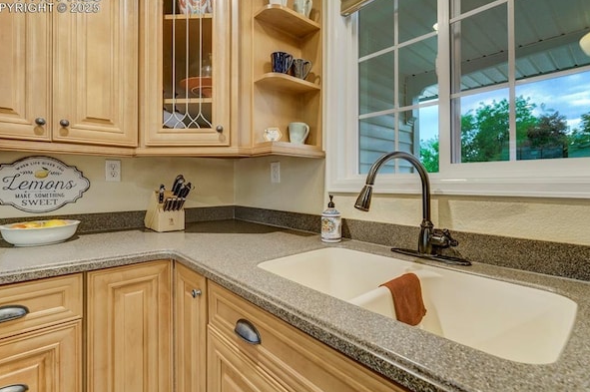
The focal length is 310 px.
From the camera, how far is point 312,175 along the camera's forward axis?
62.5 inches

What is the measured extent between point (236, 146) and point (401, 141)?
77cm

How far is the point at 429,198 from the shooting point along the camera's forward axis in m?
1.06

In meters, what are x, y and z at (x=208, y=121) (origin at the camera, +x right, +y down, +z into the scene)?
(-0.41, -0.35, 1.46)

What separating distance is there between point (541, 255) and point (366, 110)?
0.94m

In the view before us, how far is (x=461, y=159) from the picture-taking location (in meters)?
1.17

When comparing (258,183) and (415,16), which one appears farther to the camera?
(258,183)

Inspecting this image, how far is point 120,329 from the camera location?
110 centimetres

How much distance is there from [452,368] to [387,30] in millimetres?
1508

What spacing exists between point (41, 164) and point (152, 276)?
32.9 inches

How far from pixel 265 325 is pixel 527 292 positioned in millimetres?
655

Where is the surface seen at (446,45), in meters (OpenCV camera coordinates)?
(0.57, -0.57, 1.17)

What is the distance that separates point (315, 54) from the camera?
1.57 m

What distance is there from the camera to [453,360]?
0.46 meters

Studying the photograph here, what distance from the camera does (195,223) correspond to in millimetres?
1885

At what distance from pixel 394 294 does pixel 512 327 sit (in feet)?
0.94

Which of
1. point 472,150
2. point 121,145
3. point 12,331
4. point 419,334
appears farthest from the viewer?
point 121,145

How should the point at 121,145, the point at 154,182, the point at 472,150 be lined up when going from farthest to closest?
the point at 154,182 > the point at 121,145 > the point at 472,150

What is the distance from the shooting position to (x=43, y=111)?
1209 mm

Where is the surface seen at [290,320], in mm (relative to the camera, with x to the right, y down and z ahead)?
(-10, 258, 652)

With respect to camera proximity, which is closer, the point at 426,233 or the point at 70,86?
the point at 426,233

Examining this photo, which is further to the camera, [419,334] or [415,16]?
[415,16]

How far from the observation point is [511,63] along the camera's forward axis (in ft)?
3.39
